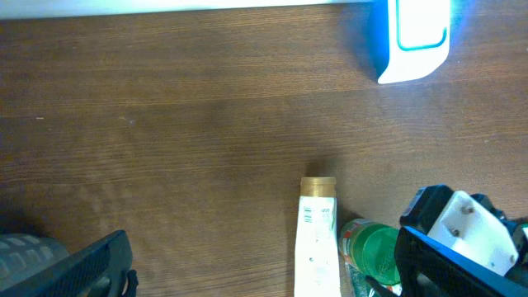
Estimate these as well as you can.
lateral move to align with the white barcode scanner at pixel column 409, row 33 (mm) ... right by 196
Image-frame vertical shift to point the gripper at the white barcode scanner at pixel column 409, row 33 ... up
axial distance tip to the white barcode scanner at pixel column 409, row 33 (mm) ... 323
